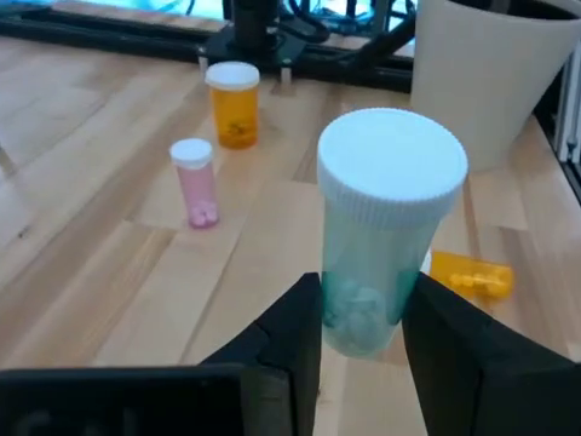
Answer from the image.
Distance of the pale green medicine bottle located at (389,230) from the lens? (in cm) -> 6.8 cm.
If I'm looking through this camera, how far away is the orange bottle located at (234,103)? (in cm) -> 34.6 cm.
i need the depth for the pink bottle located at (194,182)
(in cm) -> 26.6 cm.
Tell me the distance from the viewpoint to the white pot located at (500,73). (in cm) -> 28.5 cm.
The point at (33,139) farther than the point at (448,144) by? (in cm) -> 30.9 cm.
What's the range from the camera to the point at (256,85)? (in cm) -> 34.5 cm.
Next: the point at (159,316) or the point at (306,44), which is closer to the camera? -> The point at (159,316).
